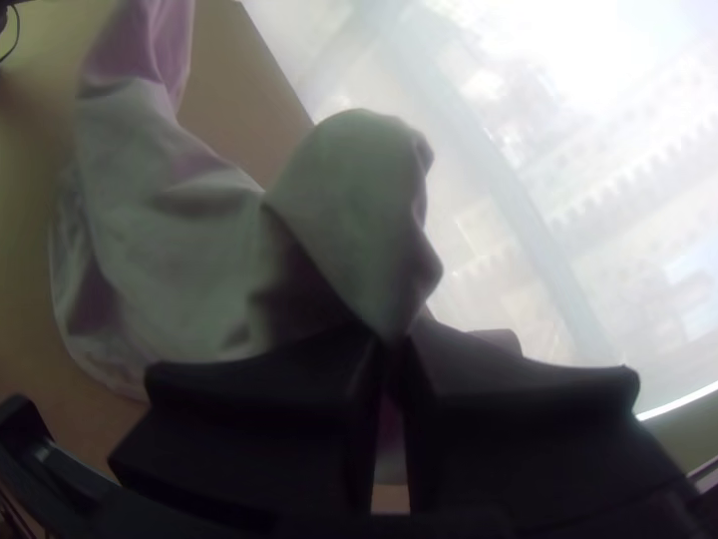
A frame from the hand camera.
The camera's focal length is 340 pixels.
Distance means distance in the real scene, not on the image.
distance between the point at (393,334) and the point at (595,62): 27.9 in
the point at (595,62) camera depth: 17.9 in
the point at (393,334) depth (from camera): 3.4 in
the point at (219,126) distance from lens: 20.3 in
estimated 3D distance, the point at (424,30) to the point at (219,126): 21.0 in
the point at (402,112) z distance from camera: 30.9 in
